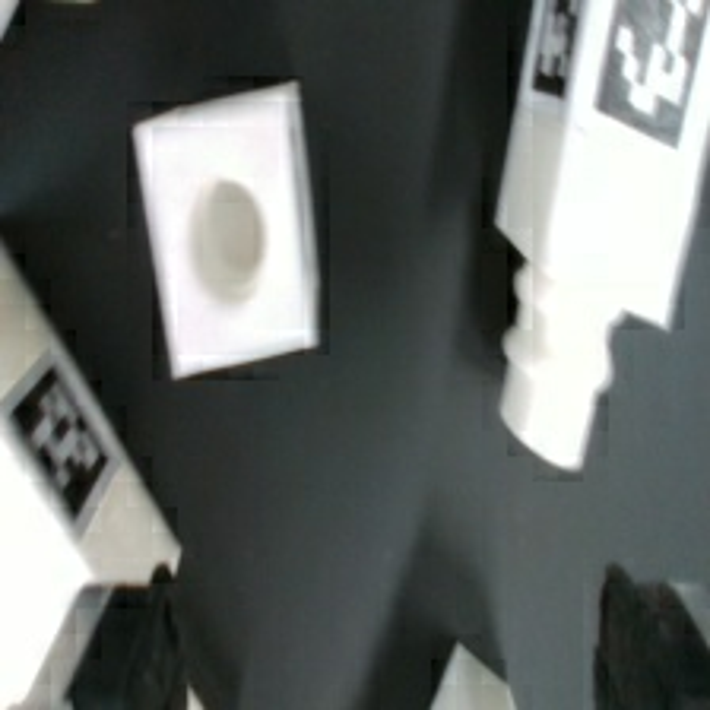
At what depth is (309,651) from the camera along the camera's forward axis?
160mm

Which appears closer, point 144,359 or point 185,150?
point 185,150

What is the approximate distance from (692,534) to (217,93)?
0.16 meters

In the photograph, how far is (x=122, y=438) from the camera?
0.14 metres

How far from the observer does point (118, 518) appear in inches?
5.30

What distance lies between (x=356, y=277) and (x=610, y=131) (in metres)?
0.07

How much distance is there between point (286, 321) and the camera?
0.354 feet

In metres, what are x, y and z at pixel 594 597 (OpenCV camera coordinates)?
(0.075, 0.045, 0.161)

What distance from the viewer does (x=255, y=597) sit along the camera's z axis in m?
0.15

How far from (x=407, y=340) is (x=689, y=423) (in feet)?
0.29

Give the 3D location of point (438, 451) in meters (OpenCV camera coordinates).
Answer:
(0.024, 0.017, 0.150)

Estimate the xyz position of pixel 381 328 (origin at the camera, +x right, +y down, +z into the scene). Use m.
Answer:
(0.006, -0.003, 0.142)

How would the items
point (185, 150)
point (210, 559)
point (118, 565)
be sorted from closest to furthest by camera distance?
point (185, 150) → point (118, 565) → point (210, 559)

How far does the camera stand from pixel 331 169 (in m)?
0.13

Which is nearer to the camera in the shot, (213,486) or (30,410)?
(30,410)

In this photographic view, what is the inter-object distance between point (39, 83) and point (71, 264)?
2.6 cm

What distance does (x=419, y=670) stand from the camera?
0.535 ft

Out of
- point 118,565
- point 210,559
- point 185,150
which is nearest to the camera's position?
point 185,150

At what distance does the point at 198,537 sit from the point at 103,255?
5.3cm

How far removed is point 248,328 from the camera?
0.354 ft

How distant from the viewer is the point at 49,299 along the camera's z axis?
0.444 feet

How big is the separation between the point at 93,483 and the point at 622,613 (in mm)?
122

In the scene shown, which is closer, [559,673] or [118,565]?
[118,565]
